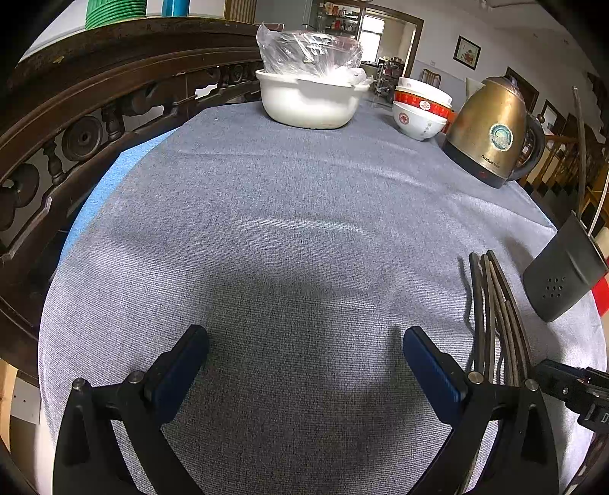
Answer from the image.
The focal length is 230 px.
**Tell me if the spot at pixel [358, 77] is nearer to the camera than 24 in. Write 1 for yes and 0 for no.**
1

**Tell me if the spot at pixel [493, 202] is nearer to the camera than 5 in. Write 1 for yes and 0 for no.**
0

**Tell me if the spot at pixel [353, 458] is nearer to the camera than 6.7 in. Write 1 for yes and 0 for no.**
1

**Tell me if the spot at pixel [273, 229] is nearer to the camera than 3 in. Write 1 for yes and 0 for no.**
0

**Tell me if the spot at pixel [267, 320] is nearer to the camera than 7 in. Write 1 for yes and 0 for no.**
1

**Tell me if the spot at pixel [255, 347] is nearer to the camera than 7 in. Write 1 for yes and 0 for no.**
1

